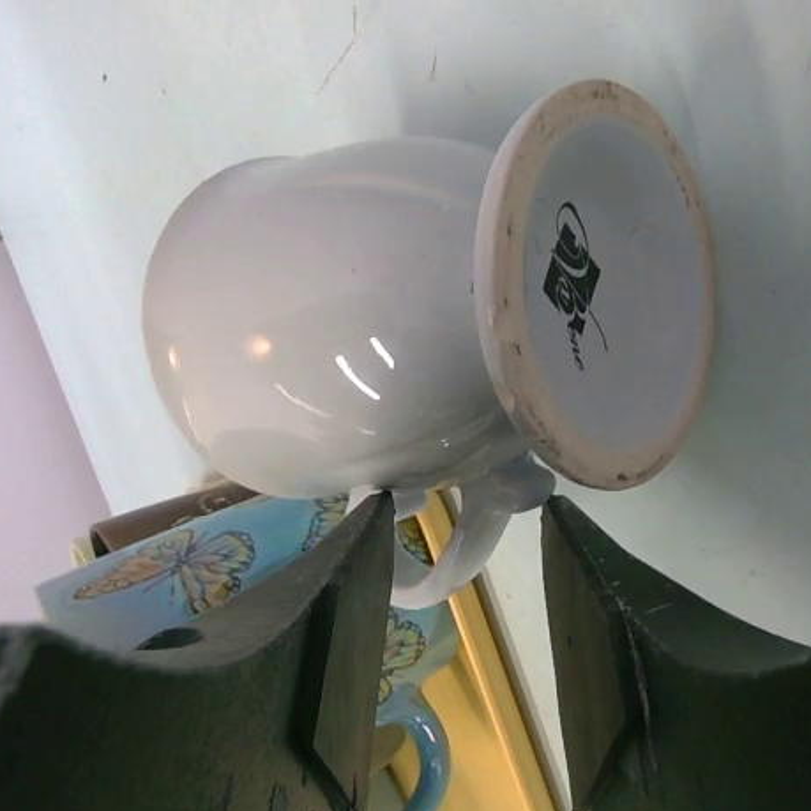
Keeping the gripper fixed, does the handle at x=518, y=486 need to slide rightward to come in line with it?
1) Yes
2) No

2

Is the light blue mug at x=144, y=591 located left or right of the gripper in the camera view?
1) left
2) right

1

